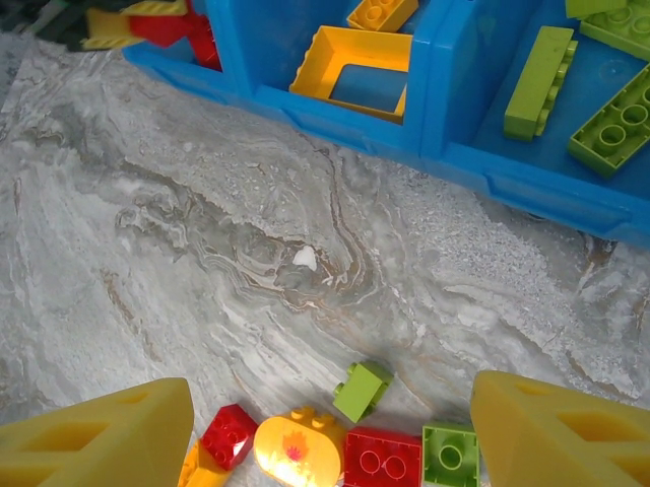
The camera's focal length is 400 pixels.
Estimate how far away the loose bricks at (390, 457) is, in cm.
24.7
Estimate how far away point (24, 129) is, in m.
0.512
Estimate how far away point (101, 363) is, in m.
0.374
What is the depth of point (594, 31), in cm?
25.8
